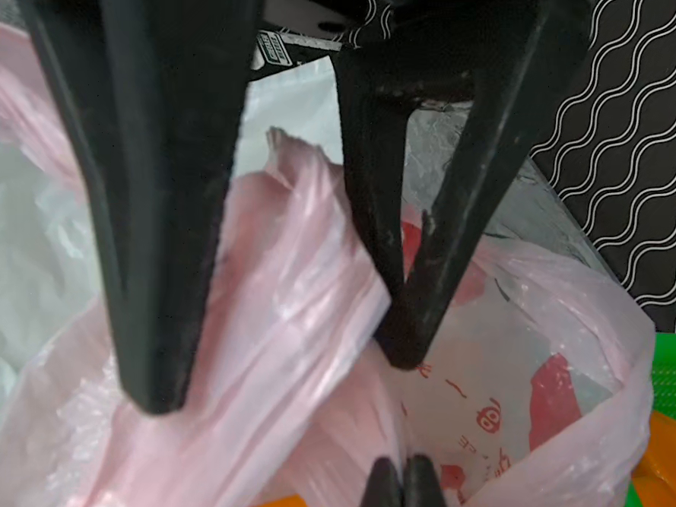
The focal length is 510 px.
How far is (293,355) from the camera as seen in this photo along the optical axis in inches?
4.06

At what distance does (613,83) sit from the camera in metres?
0.58

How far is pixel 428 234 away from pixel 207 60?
0.204ft

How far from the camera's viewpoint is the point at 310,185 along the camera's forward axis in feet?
0.36

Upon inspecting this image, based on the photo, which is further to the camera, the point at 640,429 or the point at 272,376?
the point at 640,429

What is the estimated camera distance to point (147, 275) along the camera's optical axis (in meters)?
0.07

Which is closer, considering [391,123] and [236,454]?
[236,454]

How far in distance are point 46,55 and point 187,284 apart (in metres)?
0.05

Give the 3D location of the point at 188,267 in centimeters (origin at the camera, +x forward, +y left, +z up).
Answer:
(7.4, 2.0, -0.1)

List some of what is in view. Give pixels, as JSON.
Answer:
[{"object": "pink plastic bag", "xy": [172, 464]}]

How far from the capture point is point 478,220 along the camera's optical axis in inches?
4.09

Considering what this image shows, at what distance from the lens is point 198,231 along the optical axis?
72 mm

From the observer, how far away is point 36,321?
0.32m

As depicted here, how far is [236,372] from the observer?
0.10 meters

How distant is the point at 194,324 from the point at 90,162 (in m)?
0.03

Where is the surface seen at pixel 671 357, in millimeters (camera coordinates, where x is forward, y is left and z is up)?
(362, -252, -73)

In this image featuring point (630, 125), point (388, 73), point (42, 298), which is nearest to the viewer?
point (388, 73)

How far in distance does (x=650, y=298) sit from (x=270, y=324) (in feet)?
1.94
